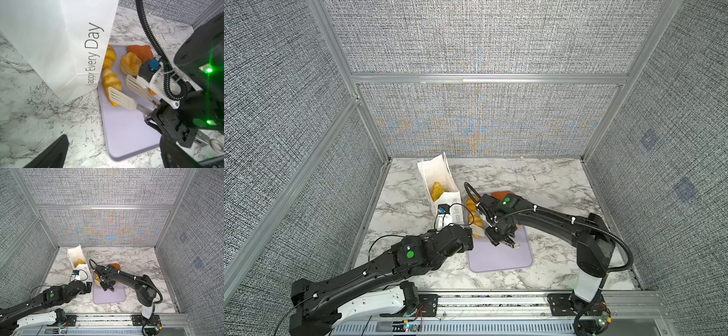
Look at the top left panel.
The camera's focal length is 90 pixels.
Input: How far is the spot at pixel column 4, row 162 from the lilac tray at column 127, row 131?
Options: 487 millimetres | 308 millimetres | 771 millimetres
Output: 308 millimetres
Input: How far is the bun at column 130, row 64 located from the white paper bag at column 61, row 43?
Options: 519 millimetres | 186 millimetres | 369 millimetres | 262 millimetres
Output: 262 millimetres
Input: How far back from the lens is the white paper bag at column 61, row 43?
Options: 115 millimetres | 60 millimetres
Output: 115 millimetres
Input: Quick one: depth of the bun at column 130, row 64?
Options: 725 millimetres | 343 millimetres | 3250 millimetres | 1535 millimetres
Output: 343 millimetres
